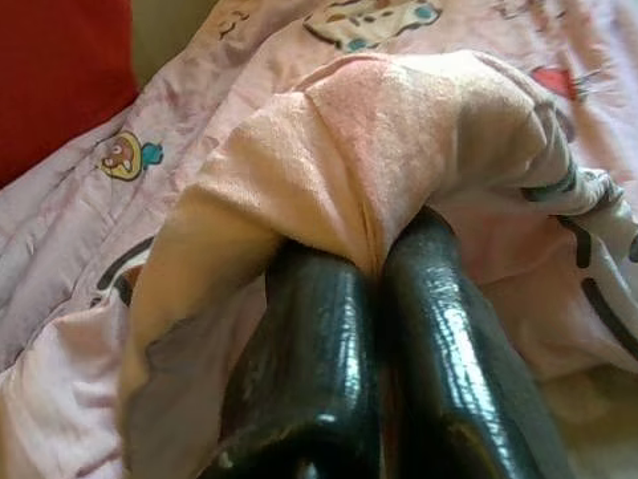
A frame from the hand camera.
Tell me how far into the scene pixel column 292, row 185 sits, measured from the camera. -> 7.7 centimetres.
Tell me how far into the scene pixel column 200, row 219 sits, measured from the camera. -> 8.3 centimetres.
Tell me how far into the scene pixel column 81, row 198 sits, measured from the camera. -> 57.3 centimetres.
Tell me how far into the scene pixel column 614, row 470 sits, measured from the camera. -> 34.3 centimetres.
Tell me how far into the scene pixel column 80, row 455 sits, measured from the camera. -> 33.2 centimetres.
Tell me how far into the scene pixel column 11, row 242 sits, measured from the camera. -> 52.7 centimetres.
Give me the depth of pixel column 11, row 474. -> 31.6 centimetres.
